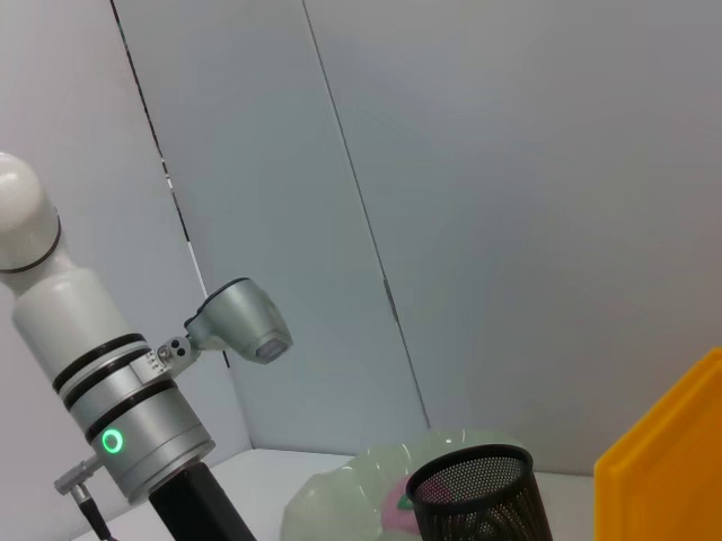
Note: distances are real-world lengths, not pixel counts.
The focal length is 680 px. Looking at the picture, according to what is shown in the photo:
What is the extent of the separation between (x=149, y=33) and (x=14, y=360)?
47.1cm

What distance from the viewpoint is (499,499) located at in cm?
39.7

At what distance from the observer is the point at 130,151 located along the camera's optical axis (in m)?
1.00

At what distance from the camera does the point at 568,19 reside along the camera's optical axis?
51.6 cm

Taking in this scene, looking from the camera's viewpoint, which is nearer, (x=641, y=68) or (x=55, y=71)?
(x=641, y=68)

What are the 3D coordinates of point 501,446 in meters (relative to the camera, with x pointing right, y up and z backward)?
(0.089, -0.117, -0.459)

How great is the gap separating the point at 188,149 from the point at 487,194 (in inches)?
20.05

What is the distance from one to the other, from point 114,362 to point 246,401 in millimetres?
639

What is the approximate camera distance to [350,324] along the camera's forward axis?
0.80 meters

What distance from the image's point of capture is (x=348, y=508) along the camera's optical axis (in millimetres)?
631

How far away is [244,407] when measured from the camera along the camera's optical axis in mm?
1037

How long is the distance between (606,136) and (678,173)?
0.06m

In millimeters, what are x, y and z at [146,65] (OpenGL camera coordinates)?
(-317, 294, -982)

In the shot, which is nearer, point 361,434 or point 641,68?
point 641,68

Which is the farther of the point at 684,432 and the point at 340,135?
the point at 340,135

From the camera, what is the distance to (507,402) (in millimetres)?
656

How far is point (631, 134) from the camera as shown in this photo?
1.653ft
